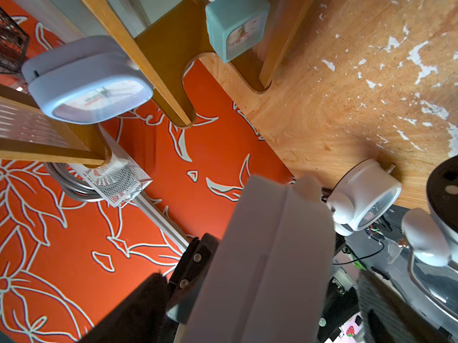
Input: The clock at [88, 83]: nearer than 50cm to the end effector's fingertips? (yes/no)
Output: Yes.
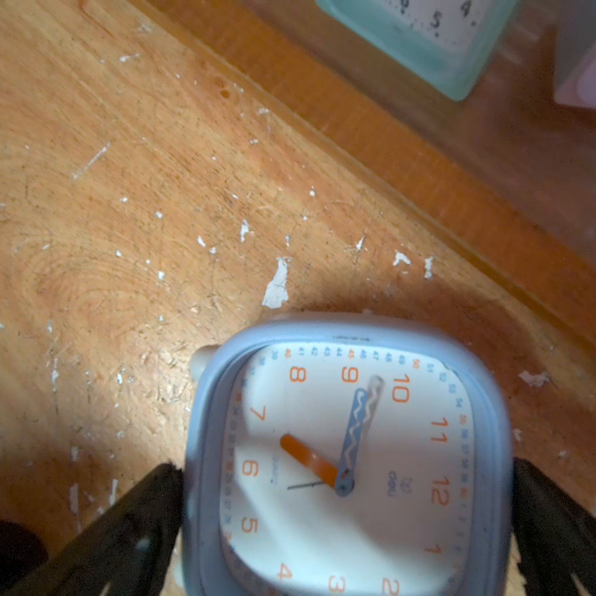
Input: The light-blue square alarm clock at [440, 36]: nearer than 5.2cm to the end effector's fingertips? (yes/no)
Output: No.
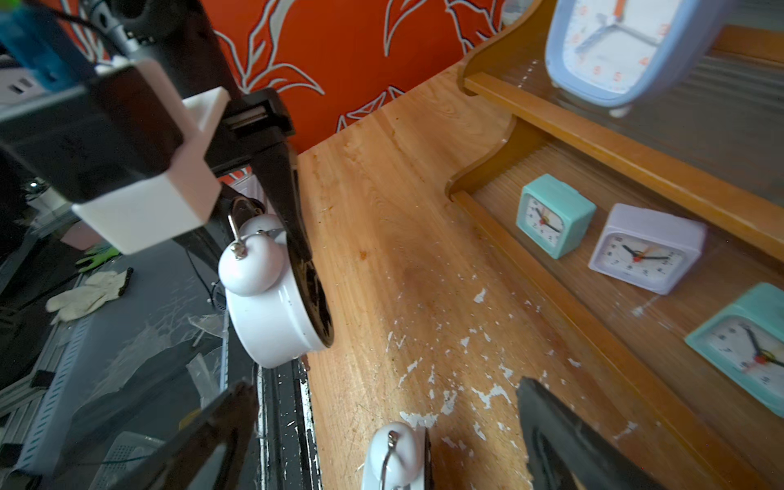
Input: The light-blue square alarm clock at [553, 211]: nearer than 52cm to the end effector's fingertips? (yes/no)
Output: Yes.
